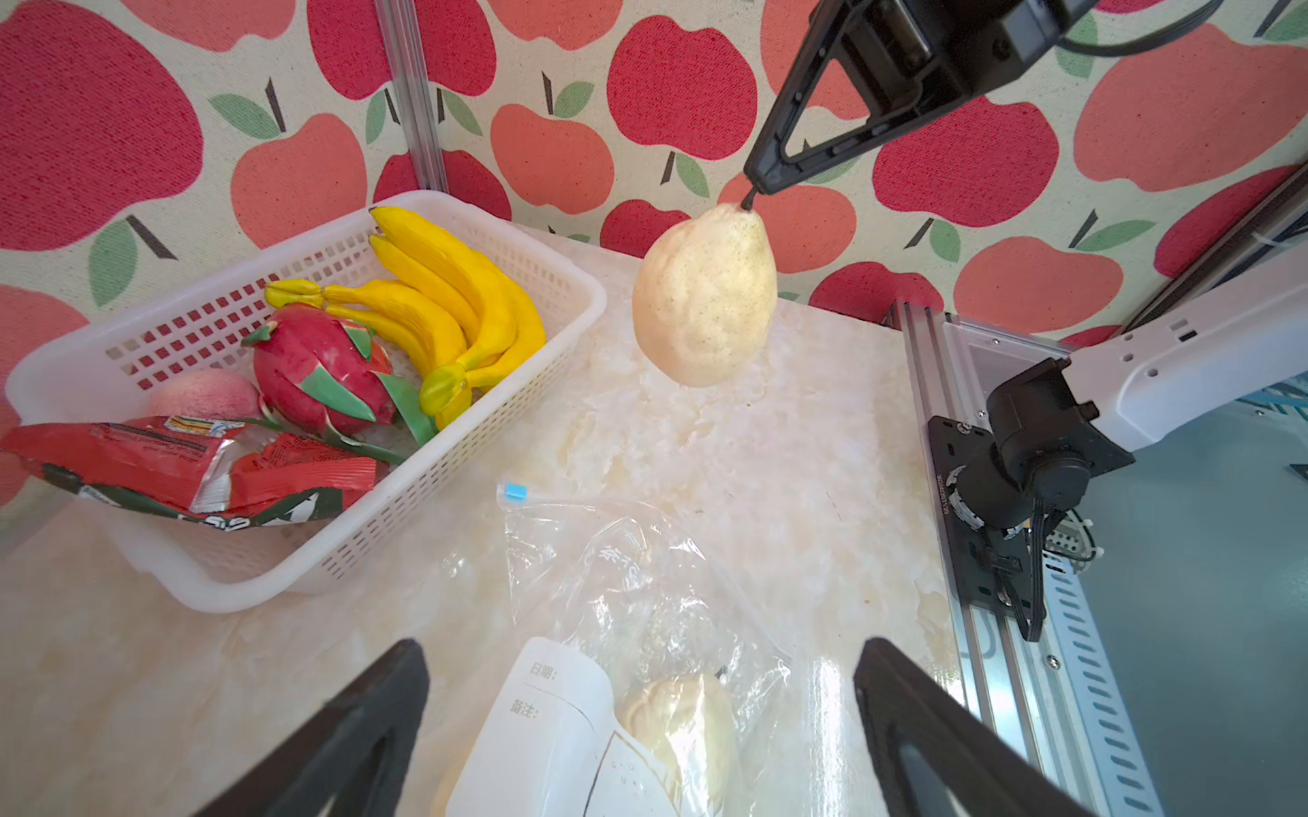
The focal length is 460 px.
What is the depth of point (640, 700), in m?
0.282
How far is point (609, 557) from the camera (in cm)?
38.3
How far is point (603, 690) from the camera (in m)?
0.219
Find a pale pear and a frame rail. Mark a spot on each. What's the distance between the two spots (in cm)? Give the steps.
Pale pear: pixel (704, 297), depth ≈ 19.1 cm
Frame rail: pixel (924, 368), depth ≈ 58.2 cm
Gap in the image plane ≈ 33.0 cm
Depth gap = 58.2 − 19.1 = 39.1 cm
Total distance = √(gap in the image plane² + depth gap²) = √(33.0² + 39.1²) = 51.2 cm
